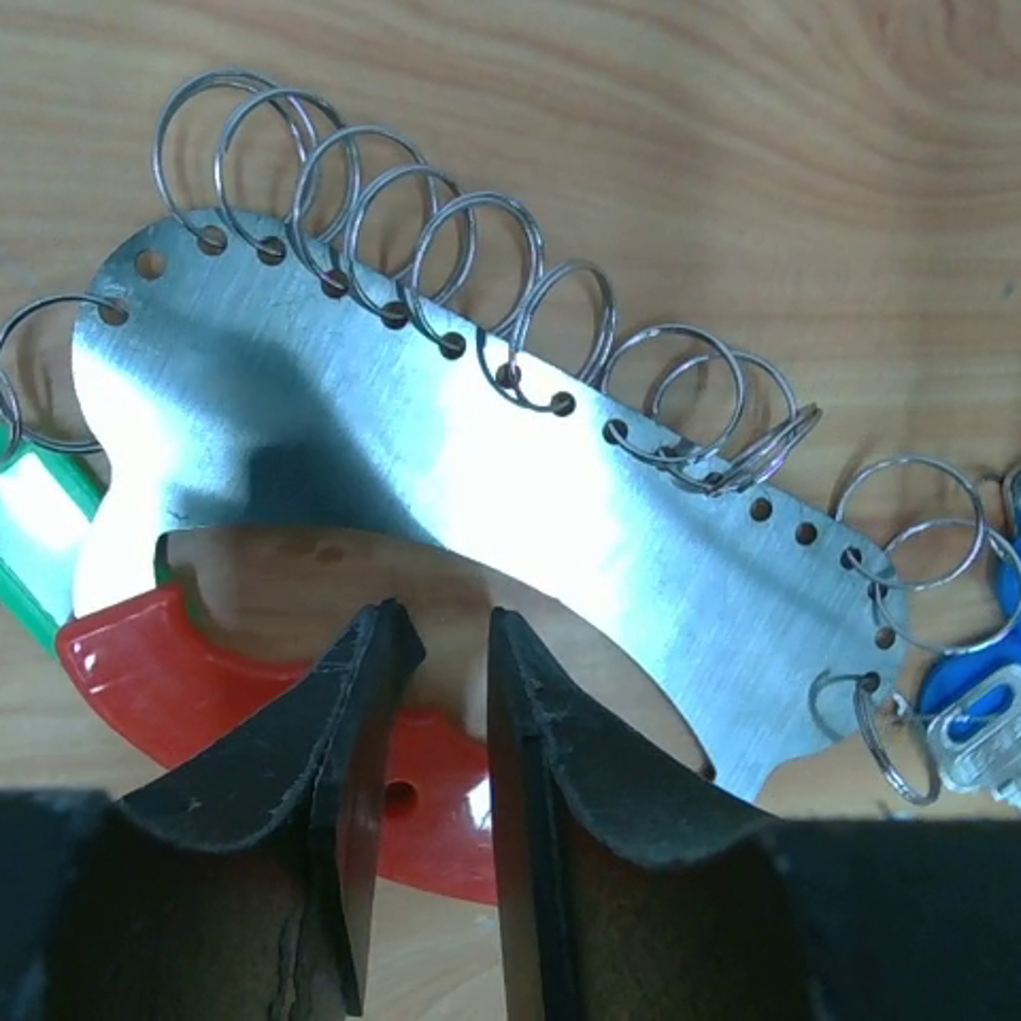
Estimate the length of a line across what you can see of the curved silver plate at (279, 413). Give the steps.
Actual size ≈ 13.7 cm
Edges: (82, 404), (876, 624)
Apparent size = √((876 - 82)² + (624 - 404)²) = 824 px
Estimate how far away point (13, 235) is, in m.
0.133
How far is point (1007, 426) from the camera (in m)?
0.164
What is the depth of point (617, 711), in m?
0.162
